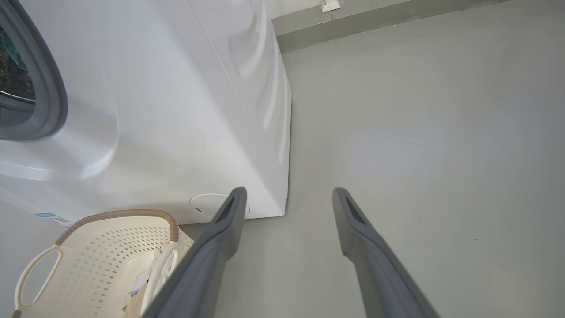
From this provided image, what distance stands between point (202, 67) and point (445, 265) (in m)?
0.418

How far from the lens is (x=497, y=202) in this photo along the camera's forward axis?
0.339 meters

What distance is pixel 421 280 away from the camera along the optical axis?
1.020 ft

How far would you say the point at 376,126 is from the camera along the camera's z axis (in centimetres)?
50.6

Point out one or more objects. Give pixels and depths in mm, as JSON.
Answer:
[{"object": "grey gasket", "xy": [53, 88], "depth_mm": 229}]

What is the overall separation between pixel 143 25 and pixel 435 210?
0.460 m

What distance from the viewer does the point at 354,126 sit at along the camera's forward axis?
0.530 metres

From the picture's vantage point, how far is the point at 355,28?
0.786m

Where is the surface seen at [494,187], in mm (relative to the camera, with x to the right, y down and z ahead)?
(359, 49, 353)

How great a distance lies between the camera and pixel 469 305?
27.7 cm

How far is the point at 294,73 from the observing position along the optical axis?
76.6 centimetres

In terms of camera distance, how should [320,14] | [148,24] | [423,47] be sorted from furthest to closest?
[320,14] → [423,47] → [148,24]

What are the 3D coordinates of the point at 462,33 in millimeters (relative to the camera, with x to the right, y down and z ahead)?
(538, -373, 618)

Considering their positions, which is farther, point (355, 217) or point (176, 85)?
point (176, 85)

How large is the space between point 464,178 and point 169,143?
48.2cm

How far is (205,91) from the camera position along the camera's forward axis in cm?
21.2

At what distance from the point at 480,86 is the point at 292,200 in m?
0.508

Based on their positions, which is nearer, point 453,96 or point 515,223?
point 515,223
